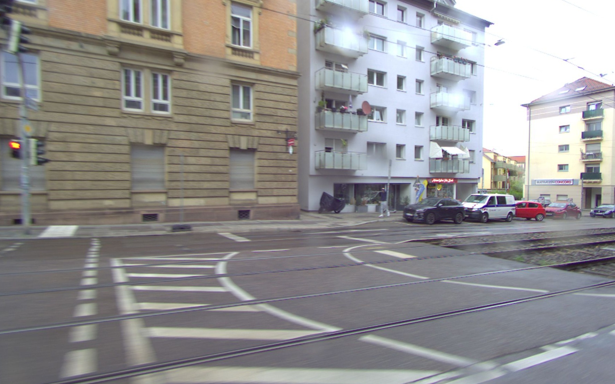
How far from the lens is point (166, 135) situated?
16029mm

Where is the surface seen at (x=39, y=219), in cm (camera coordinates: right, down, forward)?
(-1066, 104, 1375)

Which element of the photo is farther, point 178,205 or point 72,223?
point 178,205

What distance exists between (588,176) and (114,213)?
187ft

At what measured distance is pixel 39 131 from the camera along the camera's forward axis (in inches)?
541

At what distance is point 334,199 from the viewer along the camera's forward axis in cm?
2398

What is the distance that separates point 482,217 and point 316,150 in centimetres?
1240

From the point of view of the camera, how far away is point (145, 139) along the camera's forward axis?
51.0 feet

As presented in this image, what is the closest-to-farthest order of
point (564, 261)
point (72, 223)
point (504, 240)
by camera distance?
point (564, 261)
point (504, 240)
point (72, 223)

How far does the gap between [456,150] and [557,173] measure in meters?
30.6

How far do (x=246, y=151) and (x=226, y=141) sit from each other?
1.26m

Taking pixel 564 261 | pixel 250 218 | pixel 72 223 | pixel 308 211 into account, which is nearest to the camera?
pixel 564 261

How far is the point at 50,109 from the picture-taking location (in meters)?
13.9

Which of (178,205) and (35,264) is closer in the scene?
(35,264)

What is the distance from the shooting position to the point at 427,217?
20929 mm

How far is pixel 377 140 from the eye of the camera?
2760 cm

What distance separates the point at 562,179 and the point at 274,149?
165 ft

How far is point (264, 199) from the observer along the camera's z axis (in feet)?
60.9

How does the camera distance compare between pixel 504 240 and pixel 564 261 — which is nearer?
pixel 564 261

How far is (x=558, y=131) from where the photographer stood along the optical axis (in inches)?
1980

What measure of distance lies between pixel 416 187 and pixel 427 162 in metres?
2.65

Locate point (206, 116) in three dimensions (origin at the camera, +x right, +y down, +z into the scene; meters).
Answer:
(-4.97, -3.54, 16.87)

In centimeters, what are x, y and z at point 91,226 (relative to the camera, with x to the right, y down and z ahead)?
(-865, 132, 1378)
